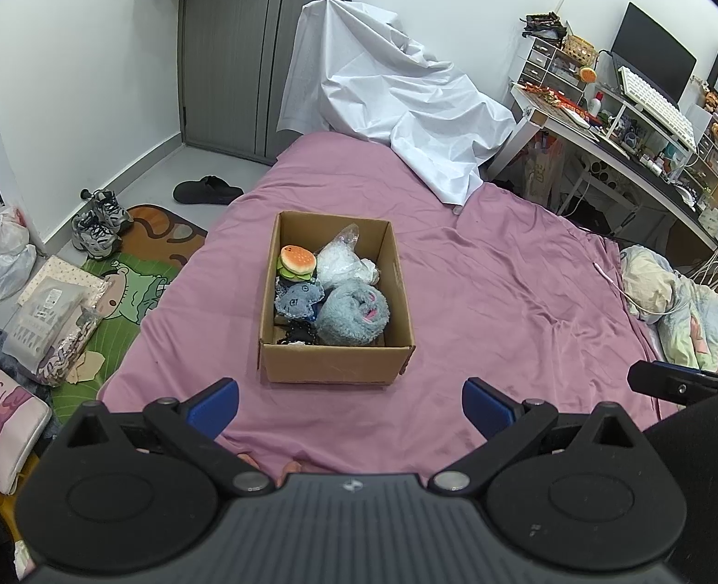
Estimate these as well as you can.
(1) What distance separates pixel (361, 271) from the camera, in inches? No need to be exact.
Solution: 17in.
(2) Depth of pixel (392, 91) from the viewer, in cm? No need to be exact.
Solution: 86cm.
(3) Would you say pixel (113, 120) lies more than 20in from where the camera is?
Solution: Yes.
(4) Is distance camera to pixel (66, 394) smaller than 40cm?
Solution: No.
